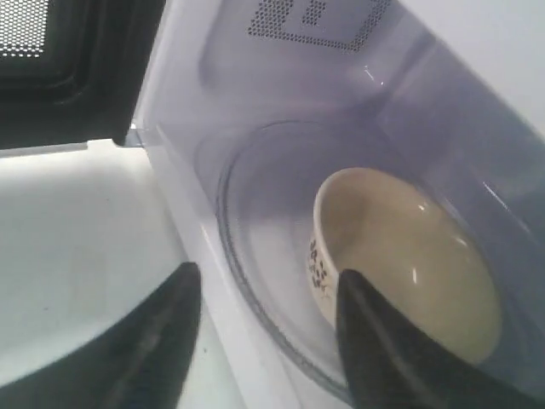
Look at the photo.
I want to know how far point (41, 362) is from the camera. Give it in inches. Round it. I'd estimate 9 inches.
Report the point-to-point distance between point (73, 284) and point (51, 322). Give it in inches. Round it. It's about 1 inch.
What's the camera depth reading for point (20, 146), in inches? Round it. Looks like 13 inches.
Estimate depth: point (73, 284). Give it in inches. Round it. I'd estimate 11 inches.
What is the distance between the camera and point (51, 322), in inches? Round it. 10 inches from the camera.
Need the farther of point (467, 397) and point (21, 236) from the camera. Point (21, 236) sits farther back.
